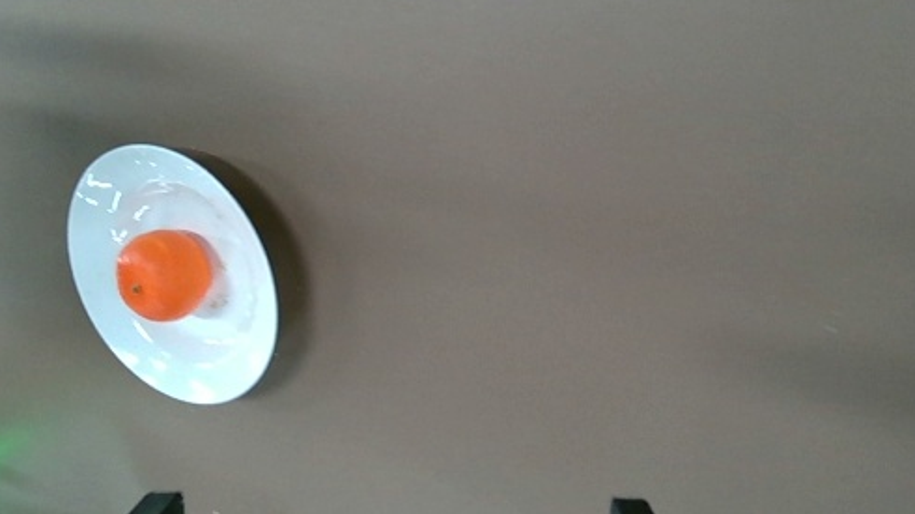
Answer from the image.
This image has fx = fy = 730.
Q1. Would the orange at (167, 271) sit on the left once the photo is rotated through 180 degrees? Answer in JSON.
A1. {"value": "no"}

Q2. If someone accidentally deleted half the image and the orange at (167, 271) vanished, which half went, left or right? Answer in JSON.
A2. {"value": "left"}

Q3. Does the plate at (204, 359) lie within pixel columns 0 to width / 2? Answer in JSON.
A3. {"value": "yes"}

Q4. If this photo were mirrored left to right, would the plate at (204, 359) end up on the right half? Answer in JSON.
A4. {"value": "yes"}

